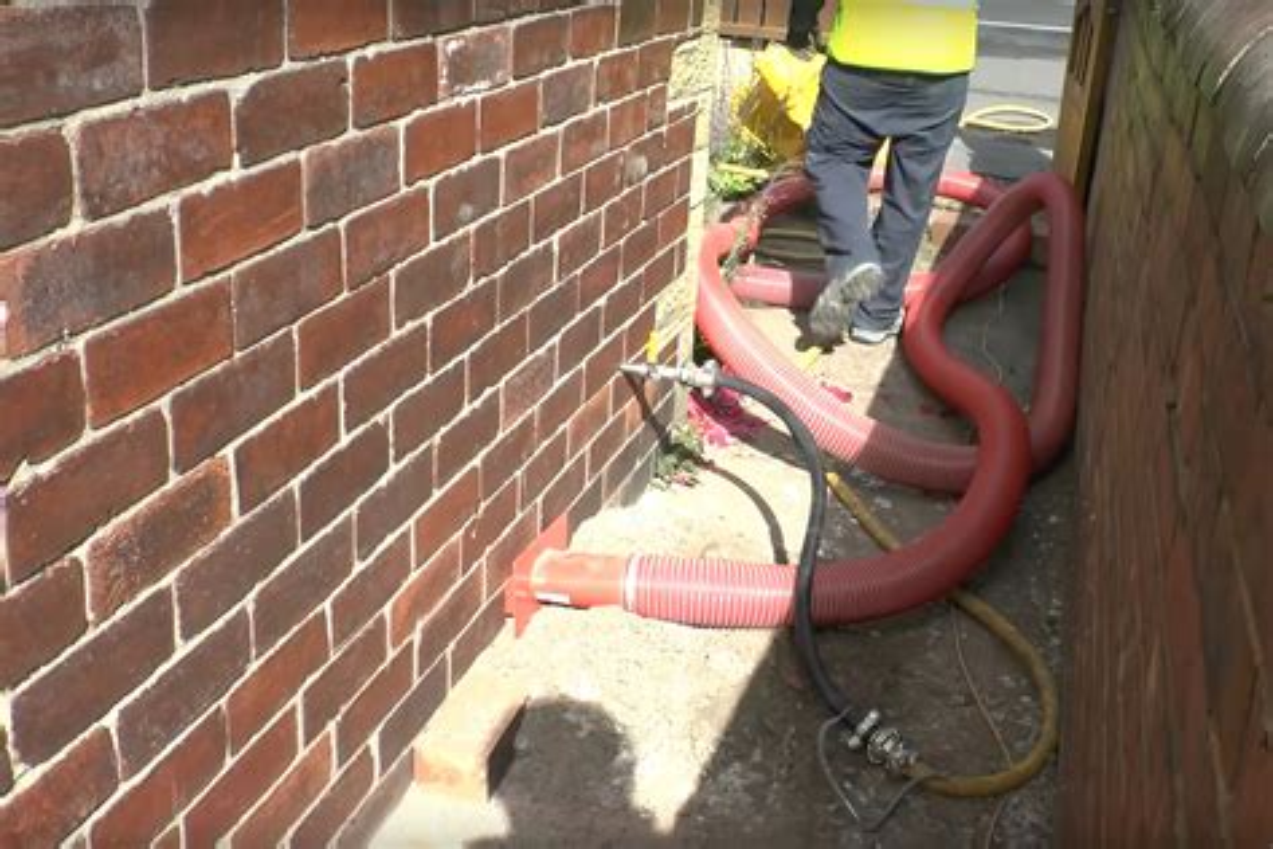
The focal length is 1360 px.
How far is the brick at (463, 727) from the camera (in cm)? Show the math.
Edge pixels: (485, 671), (450, 796)
Physical span ≈ 25.9 cm
Apparent span = √((485 − 450)² + (796 − 671)²) = 130 px
Depth = focal length × physical span / apparent span = 1360 × 25.9 / 130 = 271.0 cm
